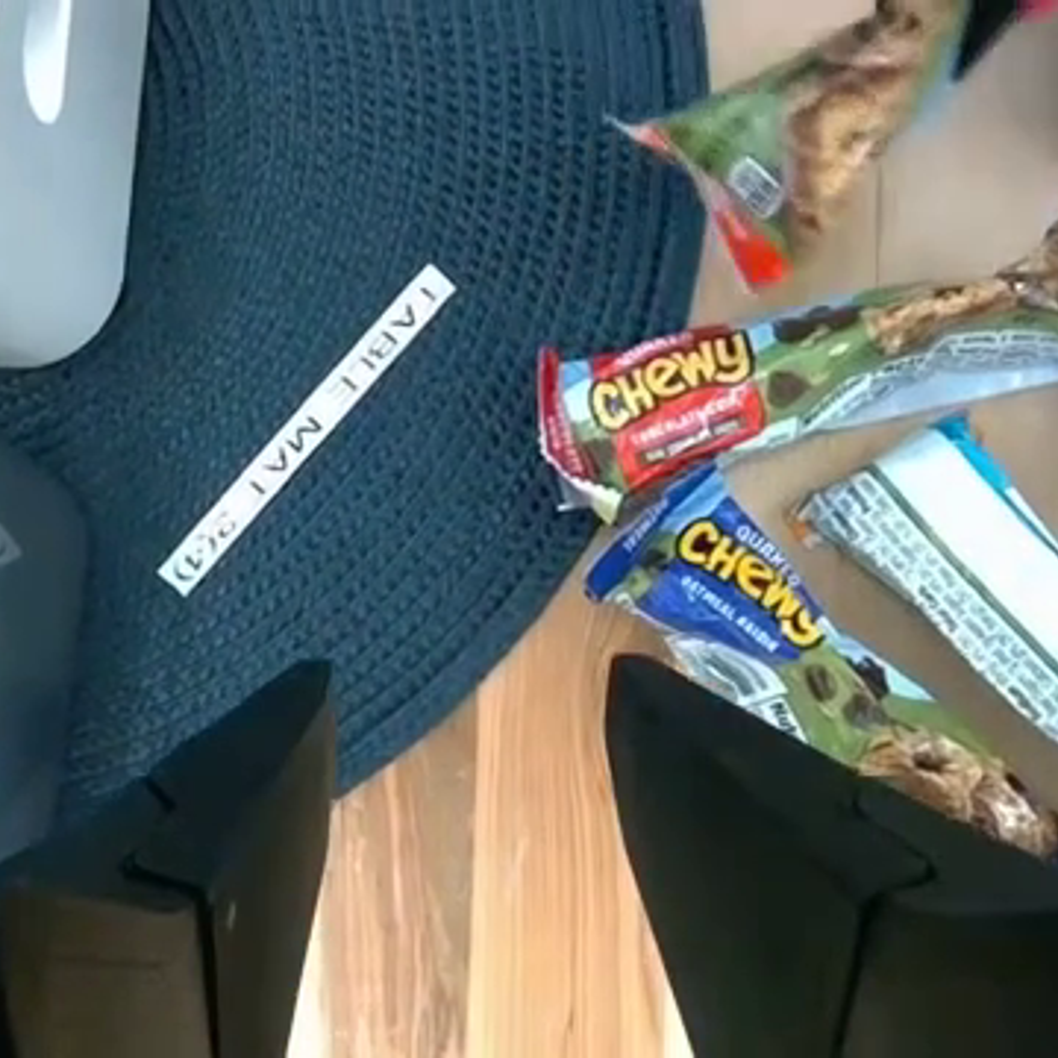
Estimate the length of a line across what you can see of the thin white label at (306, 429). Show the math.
True size ≈ 9.7 cm
Edge pixels: (171, 583), (443, 275)
Size in pixels = sqrt((443 - 171)^2 + (583 - 275)^2) = 411 px
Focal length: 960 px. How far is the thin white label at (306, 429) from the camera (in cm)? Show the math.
Depth = focal length * true size / size in pixels = 960 * 9.7 / 411 = 22.7 cm
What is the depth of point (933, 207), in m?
0.217
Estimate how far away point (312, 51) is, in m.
0.234
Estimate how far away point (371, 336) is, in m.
0.226
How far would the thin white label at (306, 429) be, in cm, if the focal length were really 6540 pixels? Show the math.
Depth = focal length * true size / size in pixels = 6540 * 9.7 / 411 = 154.4 cm
